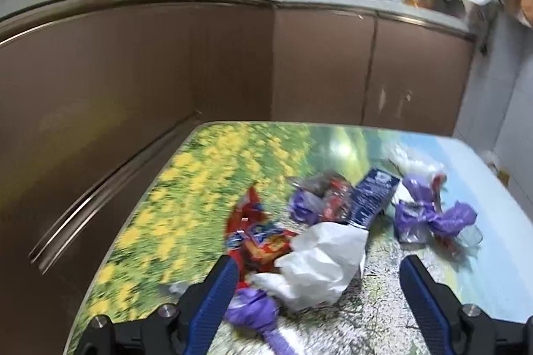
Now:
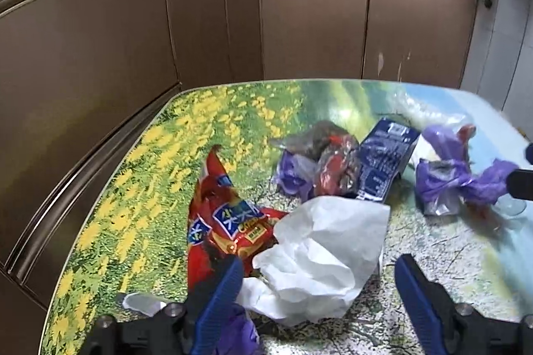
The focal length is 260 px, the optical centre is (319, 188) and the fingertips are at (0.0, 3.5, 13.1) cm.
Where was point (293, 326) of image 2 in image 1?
[298, 311]
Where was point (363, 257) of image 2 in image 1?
[349, 262]
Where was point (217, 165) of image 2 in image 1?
[255, 195]
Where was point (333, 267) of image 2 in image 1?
[330, 265]
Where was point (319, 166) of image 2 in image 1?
[323, 202]
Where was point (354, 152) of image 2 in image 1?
[349, 194]
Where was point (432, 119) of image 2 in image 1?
[415, 166]
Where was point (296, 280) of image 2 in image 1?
[306, 271]
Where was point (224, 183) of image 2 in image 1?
[258, 209]
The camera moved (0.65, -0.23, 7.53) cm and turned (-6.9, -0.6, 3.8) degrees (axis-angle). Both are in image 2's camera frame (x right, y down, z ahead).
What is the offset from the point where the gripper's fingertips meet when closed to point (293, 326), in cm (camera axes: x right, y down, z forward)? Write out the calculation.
In image 1: (298, 311)
Lens distortion: large, but it mostly cancels out here
With the camera's turn undone = (298, 311) rotated by (6.9, 0.6, -3.8) degrees = (308, 275)
Shift in y = 275 - 326 = -51 px
Pixels from centre = 275 - 188 = 87 px
Depth = (focal length · move down - pixels from centre · move ahead) / shift = (260 · (-0.23) - 87 · 7.53) / (-51) = (-59.8 - 655.11) / (-51) = -714.91 / (-51) = 14.0 cm
Right of the camera ≈ -1.6 cm
Down from the camera ≈ 8.4 cm
Offset = (right, down, depth) - fingertips = (-1.6, 8.4, 14.0) - (0.0, 3.5, 13.1) = (-1.6, 4.9, 0.9) cm
Would the fingertips close on that exact spot? no
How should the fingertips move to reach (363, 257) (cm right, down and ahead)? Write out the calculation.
In image 1: (349, 262)
Lens distortion: small
With the camera's turn undone = (349, 262) rotated by (6.9, 0.6, -3.8) degrees = (355, 227)
Shift in y = 227 - 257 = -30 px
Pixels from centre = 227 - 188 = 39 px
Depth = (focal length · move down - pixels from centre · move ahead) / shift = (260 · (-0.23) - 39 · 7.53) / (-30) = (-59.8 - 293.67) / (-30) = -353.47 / (-30) = 11.8 cm
Right of the camera ≈ 2.1 cm
Down from the camera ≈ 3.3 cm
Offset = (right, down, depth) - fingertips = (2.1, 3.3, 11.8) - (0.0, 3.5, 13.1) = (2.1, -0.2, -1.3) cm
Would the fingertips close on that exact spot? maybe
